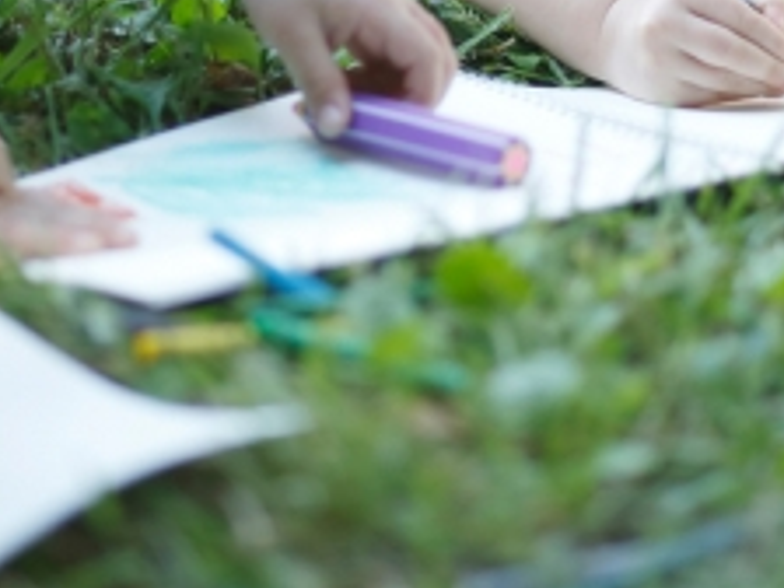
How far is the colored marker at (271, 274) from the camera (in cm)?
150.0
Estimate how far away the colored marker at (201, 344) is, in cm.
146.7
